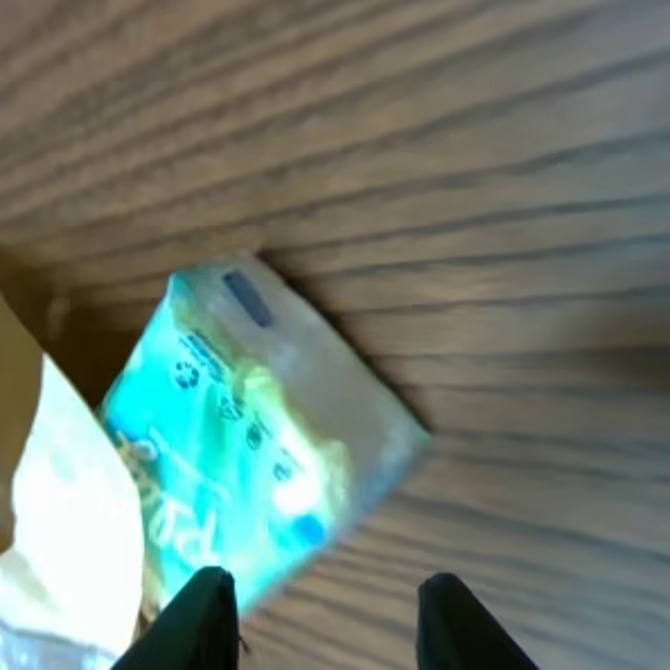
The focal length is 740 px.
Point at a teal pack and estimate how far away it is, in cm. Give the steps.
Pixel: (262, 432)
Endpoints: (133, 352), (318, 550)
Size in the image = √((318 - 133)² + (550 - 352)²) = 271 px
Actual size ≈ 4.7 cm
Depth = focal length × actual size / size in the image = 740 × 4.7 / 271 = 12.8 cm
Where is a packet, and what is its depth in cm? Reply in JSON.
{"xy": [7, 504], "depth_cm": 16.0}
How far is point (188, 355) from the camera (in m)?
0.123
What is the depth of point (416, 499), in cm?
14.1
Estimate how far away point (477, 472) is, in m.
0.132
